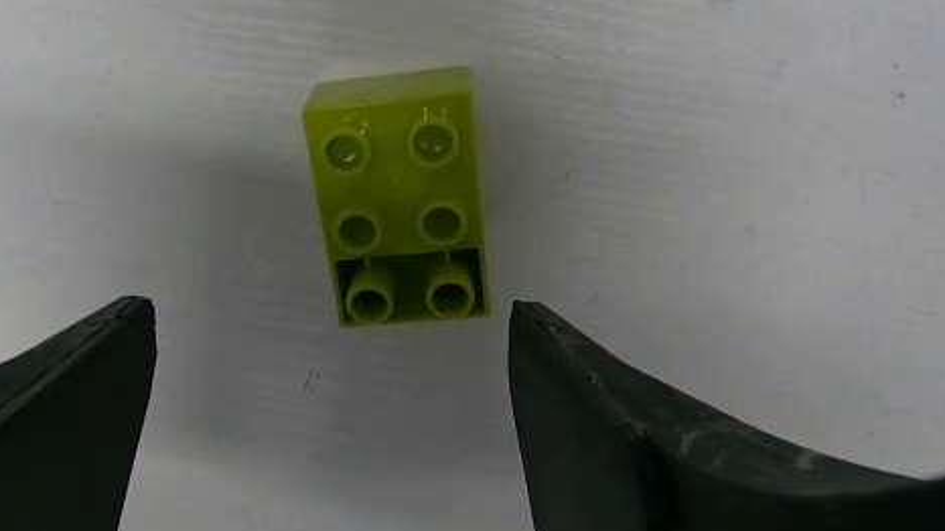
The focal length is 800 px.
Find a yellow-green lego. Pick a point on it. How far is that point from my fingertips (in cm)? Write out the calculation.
Where the fingertips would meet: pixel (327, 318), depth ≈ 14.9 cm
Yellow-green lego: pixel (392, 138), depth ≈ 14.7 cm
Forward = object depth - fingertip depth = 14.7 - 14.9 = -0.2 cm
Right of the fingertips ≈ 1.2 cm
Down from the fingertips ≈ -3.3 cm
Distance = √(forward² + right² + down²) = √((-0.2)² + 1.2² + (-3.3)²) = 3.5 cm
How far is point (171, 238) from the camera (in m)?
0.183
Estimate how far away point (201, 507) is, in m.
0.217
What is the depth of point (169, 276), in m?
0.187
